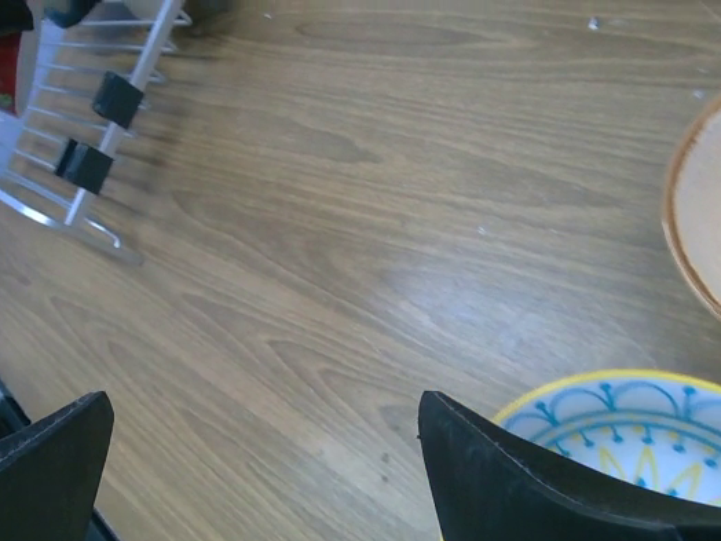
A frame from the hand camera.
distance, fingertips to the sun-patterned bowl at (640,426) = 14.4 cm
